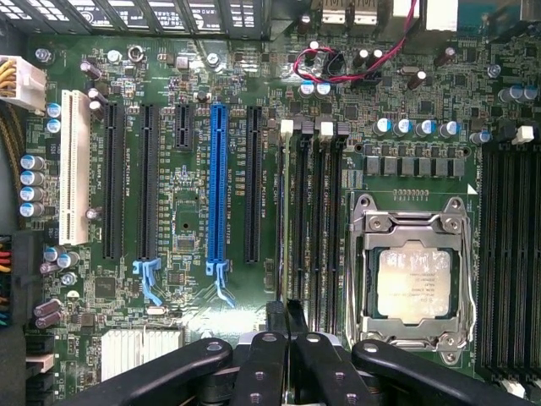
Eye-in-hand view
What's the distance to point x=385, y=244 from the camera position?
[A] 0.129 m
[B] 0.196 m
B
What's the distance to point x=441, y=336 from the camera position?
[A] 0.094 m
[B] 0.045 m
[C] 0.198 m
C
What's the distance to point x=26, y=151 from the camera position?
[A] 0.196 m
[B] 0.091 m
A
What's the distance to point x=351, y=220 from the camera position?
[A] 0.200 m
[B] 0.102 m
A
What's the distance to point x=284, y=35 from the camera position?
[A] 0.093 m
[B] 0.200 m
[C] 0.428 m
B
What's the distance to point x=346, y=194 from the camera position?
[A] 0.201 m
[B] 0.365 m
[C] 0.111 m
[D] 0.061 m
A
